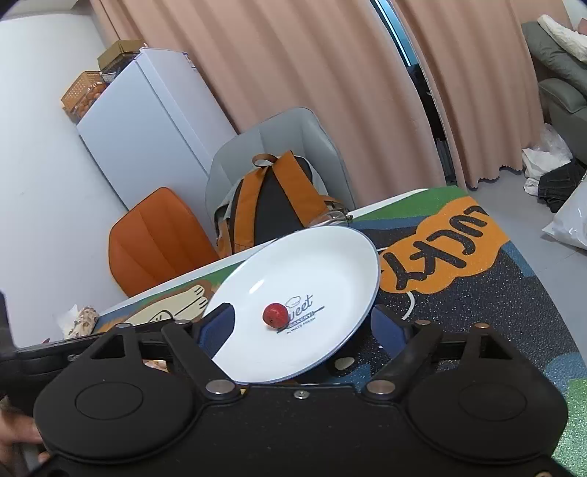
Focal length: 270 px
nearer of the snack packet at column 83, row 319 and the plate at column 330, row 264:
plate
camera-to-spot at column 190, row 441 distance (mm):
38
spatial distance the plate at column 330, row 264 to the snack packet at column 83, row 319 (mm):
714
the spot at column 302, row 76 → the spot at column 190, row 441 length (mm):
1437
depth at the spot at column 281, row 155 (mm):
761
line length the spot at column 281, row 155 to the spot at column 164, row 221 (mm):
599
nearer of the spot at column 164, row 221 and the spot at column 344, row 115:
spot at column 164, row 221
the spot at column 146, row 76 distance from viewpoint (mm):
805
